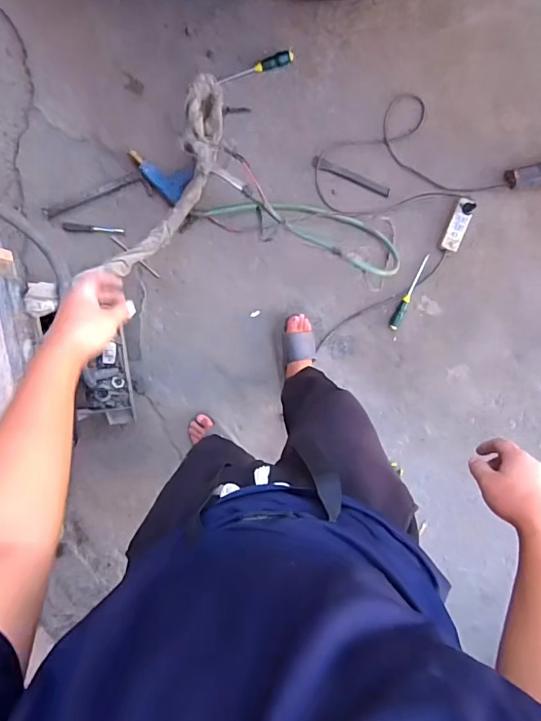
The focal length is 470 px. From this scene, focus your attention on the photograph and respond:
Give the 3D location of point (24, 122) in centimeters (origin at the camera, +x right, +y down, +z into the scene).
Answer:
(-67.0, -64.1, 135.5)

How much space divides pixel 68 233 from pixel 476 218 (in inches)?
46.88

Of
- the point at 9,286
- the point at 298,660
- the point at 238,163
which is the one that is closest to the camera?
the point at 298,660

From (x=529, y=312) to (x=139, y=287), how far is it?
1204 mm

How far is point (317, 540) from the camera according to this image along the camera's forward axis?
1.469ft

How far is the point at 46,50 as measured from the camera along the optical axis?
1.36m

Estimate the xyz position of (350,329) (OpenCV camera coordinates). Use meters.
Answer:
(0.247, -0.089, 1.448)

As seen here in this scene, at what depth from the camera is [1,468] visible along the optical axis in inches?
16.61

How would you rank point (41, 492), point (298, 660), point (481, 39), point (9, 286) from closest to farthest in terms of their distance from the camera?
1. point (298, 660)
2. point (41, 492)
3. point (9, 286)
4. point (481, 39)

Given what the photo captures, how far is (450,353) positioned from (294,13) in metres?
1.05

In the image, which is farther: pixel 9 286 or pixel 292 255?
pixel 292 255

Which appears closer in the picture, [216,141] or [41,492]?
[41,492]

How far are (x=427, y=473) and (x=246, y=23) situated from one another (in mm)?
1412

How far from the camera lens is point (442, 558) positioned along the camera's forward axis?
148.6 centimetres

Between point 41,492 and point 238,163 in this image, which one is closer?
point 41,492

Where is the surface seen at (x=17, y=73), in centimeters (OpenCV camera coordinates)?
(-68.4, -77.1, 135.7)

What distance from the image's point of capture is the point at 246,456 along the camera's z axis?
1.22 m

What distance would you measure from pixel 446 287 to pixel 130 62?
108.7 cm

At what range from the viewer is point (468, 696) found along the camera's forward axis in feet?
0.74

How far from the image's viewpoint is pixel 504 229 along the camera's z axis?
4.691 ft

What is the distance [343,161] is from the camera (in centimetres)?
139.1

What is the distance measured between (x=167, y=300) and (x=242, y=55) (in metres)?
0.70

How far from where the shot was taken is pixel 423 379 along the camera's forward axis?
1.46 m
